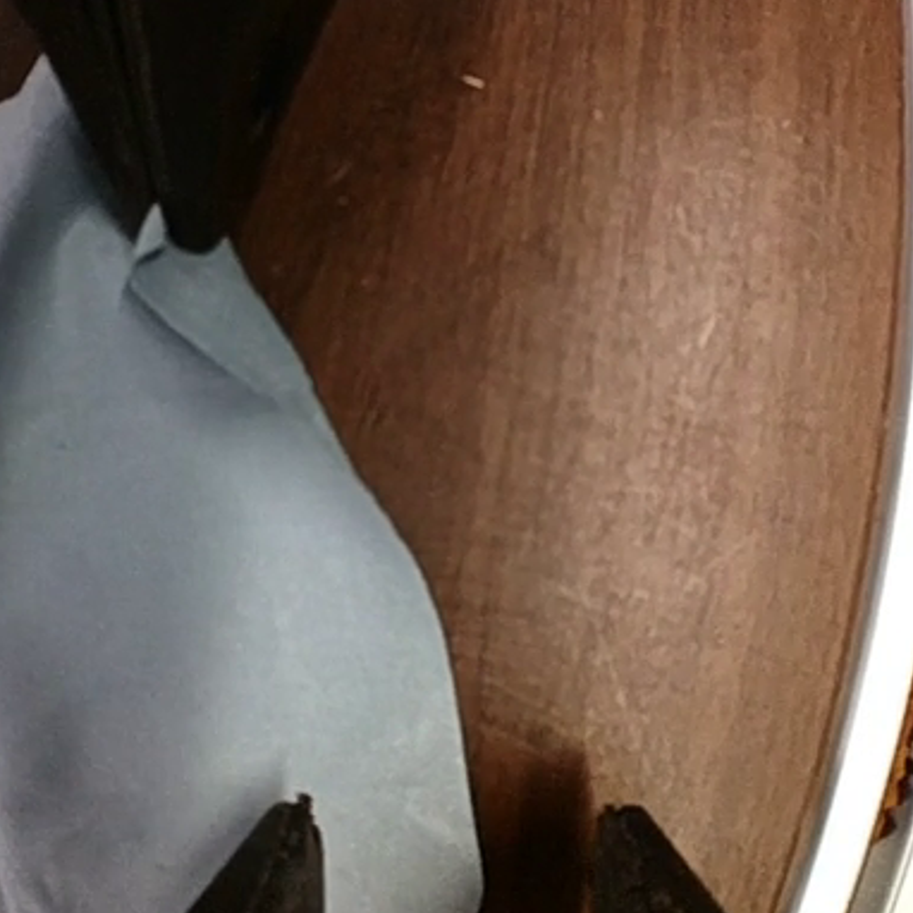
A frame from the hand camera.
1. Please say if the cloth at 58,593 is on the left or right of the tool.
Left.
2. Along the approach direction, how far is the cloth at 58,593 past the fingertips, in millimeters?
19 millimeters.
